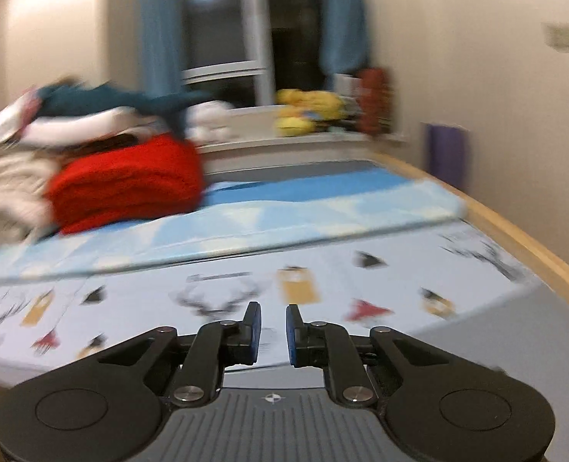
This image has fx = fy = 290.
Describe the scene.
A black two-fingered gripper is in front of a bed with patterned white and grey bedding and a light blue strip across it. Folded fabrics, including a bright red one, are piled on the left. Behind the bed is a window with blue curtains and a yellow soft toy on the sill.
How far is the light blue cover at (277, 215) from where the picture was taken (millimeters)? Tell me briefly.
Looks like 836 millimeters.
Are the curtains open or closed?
The curtains are open, showing the dark window between them.
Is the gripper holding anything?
No, it's empty.
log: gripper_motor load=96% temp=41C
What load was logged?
The logged load was 96%.
